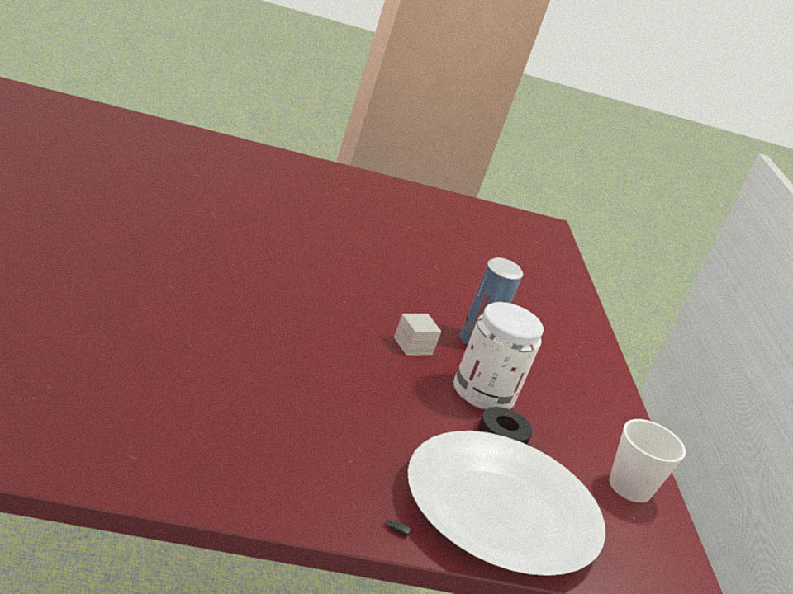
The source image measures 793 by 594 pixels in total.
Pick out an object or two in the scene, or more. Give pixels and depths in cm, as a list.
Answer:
- plate (506,502): 135.8 cm
- cube (417,334): 156.9 cm

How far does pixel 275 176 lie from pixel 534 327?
659mm

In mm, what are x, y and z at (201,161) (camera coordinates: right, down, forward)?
(-332, -232, 1922)

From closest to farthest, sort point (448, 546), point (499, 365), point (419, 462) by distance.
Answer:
point (448, 546) → point (419, 462) → point (499, 365)

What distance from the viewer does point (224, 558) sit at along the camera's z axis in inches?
89.82

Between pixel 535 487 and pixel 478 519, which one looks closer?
pixel 478 519

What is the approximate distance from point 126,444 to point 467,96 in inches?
81.35

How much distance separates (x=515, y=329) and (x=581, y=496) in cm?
23.2

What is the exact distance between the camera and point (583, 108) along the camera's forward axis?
5.666 m

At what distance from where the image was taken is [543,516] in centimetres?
135.7

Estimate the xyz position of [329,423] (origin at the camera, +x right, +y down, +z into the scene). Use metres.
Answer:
(-0.083, 0.157, 1.394)

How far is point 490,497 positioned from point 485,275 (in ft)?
1.228

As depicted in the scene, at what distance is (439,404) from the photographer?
150.3 centimetres

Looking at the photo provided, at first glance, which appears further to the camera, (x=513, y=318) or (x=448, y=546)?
(x=513, y=318)

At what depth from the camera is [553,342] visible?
1.745 m

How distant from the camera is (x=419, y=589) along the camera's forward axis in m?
2.373

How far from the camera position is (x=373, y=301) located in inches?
66.43

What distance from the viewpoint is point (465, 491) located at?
135.3 centimetres
